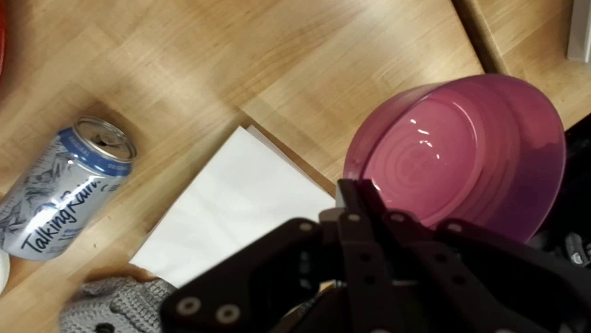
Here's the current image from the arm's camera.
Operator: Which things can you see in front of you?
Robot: I can see a drink can, a pink bowl, a folded white sheet, and a grey knitted item on a wooden surface.
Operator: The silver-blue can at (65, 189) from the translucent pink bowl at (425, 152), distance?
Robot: 263 mm.
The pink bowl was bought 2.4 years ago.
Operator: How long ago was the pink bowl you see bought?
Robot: The pink bowl was bought 2.4 years ago.
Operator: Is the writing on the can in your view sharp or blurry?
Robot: Sharp
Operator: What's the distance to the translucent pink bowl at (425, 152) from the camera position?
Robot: 212 mm.
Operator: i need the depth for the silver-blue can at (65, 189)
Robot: 259 mm.
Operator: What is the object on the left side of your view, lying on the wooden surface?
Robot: A Talking Rain drink can
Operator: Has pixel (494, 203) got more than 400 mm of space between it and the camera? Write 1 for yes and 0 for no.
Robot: 0
